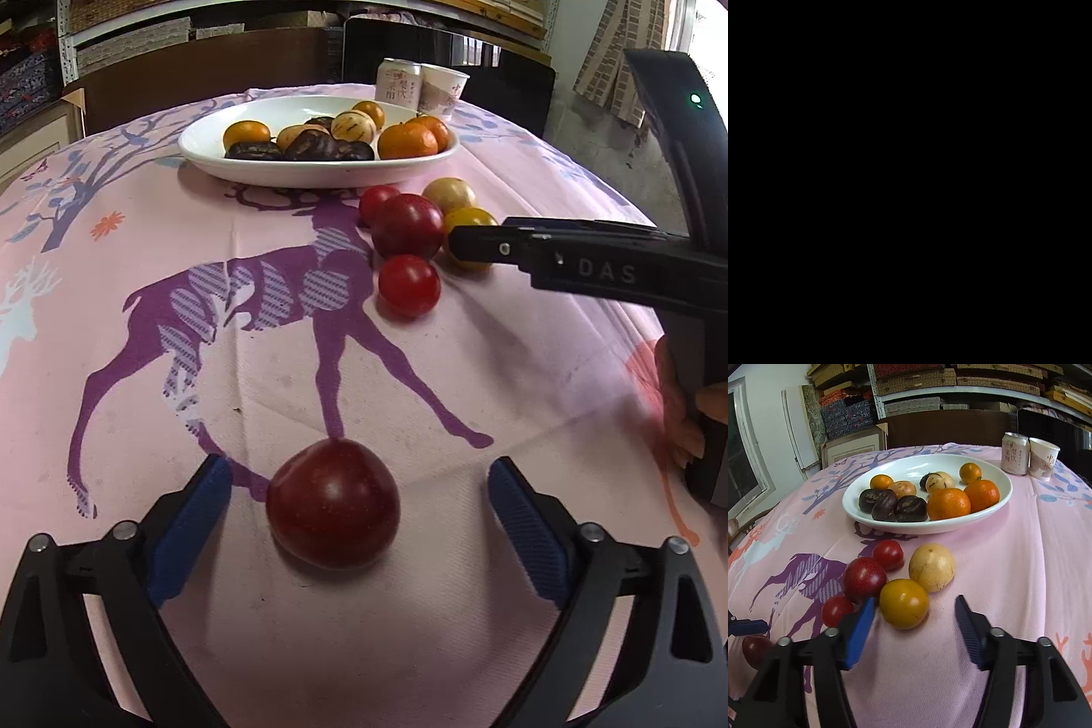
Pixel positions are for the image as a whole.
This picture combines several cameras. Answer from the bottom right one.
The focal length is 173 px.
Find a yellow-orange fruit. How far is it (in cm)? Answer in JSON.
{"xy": [904, 603], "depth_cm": 11.2}
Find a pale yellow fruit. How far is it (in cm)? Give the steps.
Location: (932, 567)
Opposite edges: (914, 551), (950, 581)
Size in the image = √((950 − 914)² + (581 − 551)²) = 47 px
Actual size ≈ 3.8 cm
Depth = focal length × actual size / size in the image = 173 × 3.8 / 47 = 14.0 cm
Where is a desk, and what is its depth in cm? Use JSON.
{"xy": [1041, 560], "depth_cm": 14.7}
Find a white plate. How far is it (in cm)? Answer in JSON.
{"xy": [1005, 496], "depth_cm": 18.0}
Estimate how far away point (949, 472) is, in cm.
30.4
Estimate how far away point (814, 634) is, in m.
0.13
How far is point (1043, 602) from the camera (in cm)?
11.6
